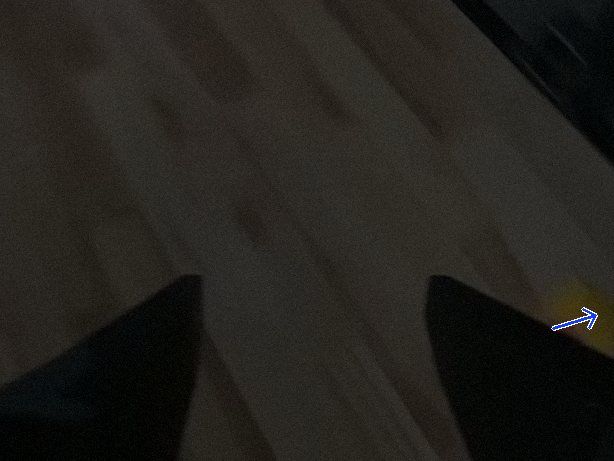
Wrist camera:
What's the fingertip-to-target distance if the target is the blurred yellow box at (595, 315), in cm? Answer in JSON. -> {"estimate_cm": 18.6}
